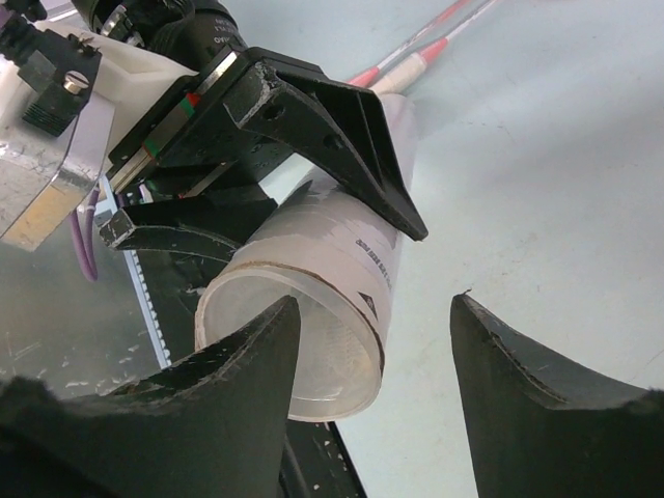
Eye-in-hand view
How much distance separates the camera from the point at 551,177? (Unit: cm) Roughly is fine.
48
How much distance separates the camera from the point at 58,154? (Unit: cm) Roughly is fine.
12
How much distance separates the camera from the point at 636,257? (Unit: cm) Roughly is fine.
44
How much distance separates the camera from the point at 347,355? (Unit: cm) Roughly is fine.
16
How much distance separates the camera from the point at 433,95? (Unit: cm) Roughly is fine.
52
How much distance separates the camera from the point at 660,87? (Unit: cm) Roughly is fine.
49
